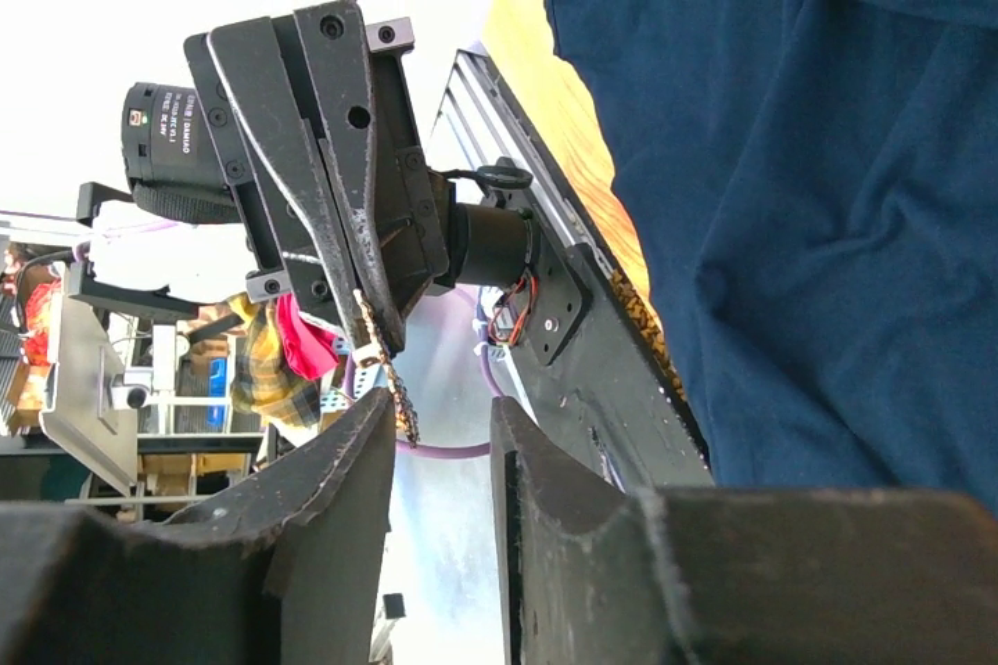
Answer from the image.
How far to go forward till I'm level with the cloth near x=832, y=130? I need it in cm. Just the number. 13.6
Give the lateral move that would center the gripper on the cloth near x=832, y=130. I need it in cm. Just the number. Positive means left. -15.6
